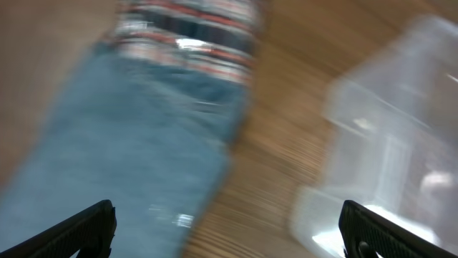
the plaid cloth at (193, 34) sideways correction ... 1.8 inches left
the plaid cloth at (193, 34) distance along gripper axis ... 9.9 inches
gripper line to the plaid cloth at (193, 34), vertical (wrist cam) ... 2.0 inches up
